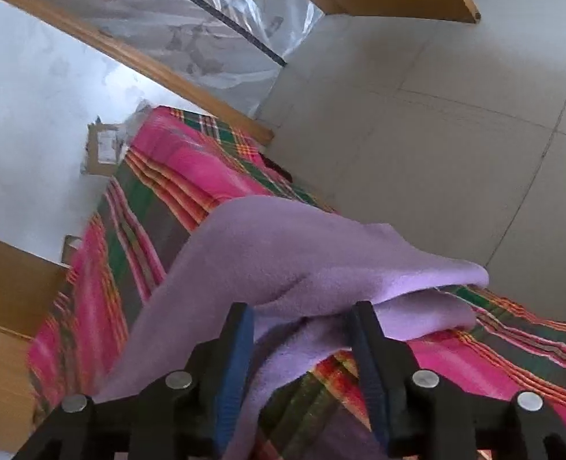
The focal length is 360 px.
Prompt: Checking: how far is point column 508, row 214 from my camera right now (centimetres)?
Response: 70.1

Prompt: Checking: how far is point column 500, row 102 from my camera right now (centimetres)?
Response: 79.1

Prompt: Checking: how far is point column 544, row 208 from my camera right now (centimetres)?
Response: 63.3

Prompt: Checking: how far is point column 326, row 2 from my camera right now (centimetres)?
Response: 154.2

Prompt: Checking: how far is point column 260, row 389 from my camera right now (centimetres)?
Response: 11.3

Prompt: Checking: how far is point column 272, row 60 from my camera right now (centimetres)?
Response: 178.6

